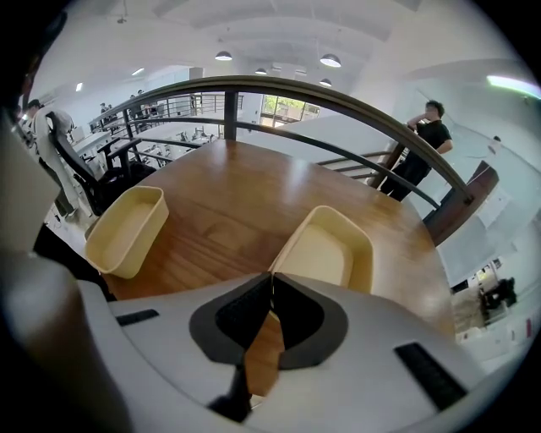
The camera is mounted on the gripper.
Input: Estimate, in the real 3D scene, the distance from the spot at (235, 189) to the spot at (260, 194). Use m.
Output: Around 0.06 meters
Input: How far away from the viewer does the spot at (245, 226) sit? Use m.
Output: Around 0.23 meters
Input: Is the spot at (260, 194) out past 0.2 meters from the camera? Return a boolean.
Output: True
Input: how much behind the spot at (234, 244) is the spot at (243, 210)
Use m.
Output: Around 0.05 meters
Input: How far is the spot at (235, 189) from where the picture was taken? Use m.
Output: Around 0.29 meters
